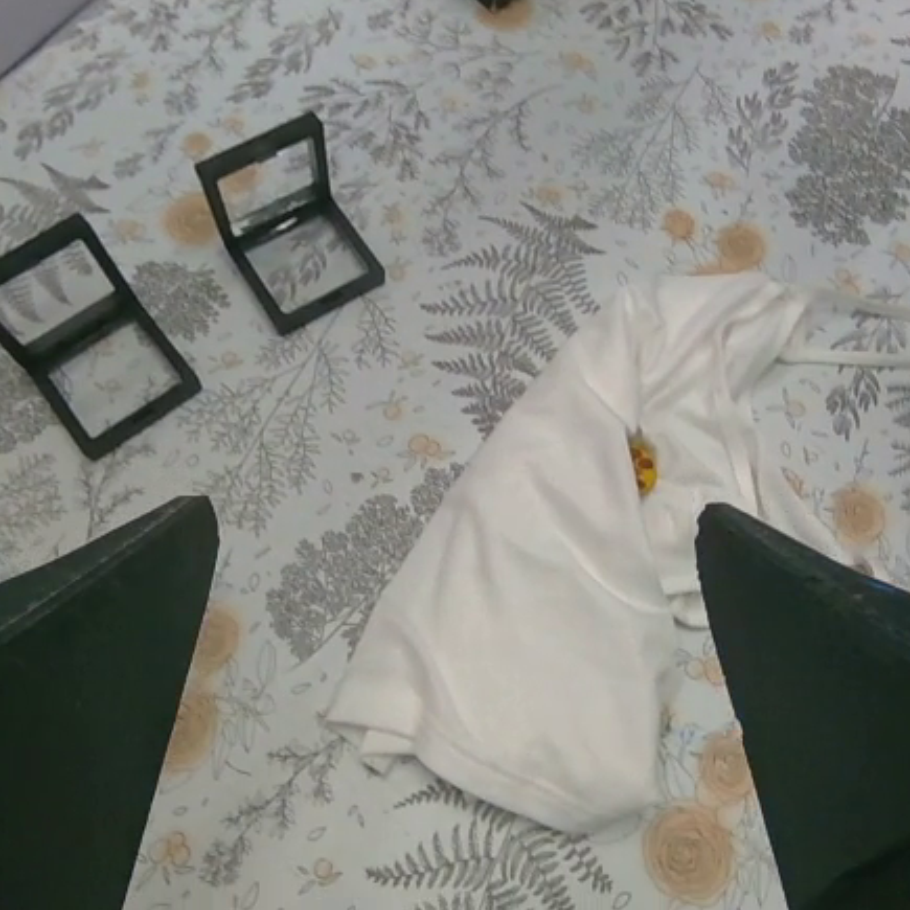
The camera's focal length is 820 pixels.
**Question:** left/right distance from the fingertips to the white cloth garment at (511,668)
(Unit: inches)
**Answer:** 0.9 right

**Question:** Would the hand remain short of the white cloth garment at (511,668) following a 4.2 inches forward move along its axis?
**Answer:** No.

